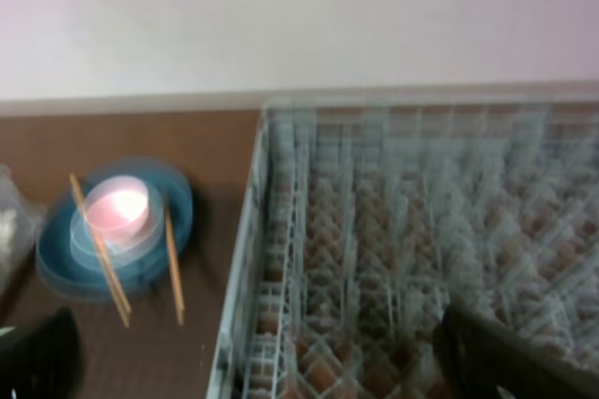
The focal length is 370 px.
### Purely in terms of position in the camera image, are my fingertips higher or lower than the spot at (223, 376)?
higher

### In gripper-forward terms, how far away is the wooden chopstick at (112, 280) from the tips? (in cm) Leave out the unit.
26.4

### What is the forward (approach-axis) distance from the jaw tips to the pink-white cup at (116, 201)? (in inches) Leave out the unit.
12.9

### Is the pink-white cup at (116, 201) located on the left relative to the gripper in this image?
yes

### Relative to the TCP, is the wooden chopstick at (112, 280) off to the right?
no

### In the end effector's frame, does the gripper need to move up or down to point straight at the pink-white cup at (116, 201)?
down

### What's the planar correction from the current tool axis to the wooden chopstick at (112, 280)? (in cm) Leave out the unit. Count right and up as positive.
-15.7, -18.0

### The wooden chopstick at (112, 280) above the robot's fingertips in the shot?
yes

